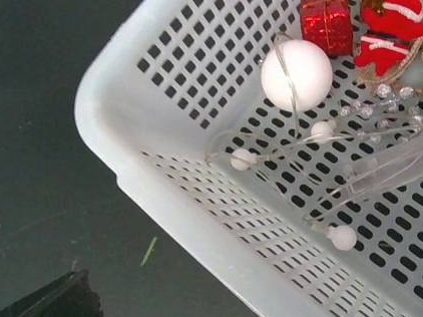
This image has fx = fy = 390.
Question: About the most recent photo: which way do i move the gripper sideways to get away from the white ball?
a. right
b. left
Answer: b.

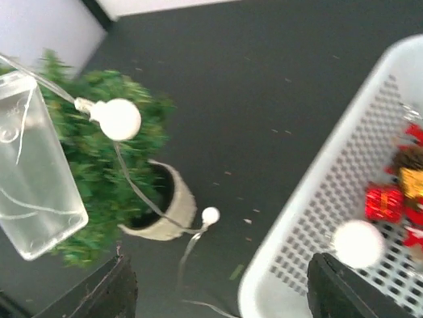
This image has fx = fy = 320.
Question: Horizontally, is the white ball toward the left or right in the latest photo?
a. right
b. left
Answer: a.

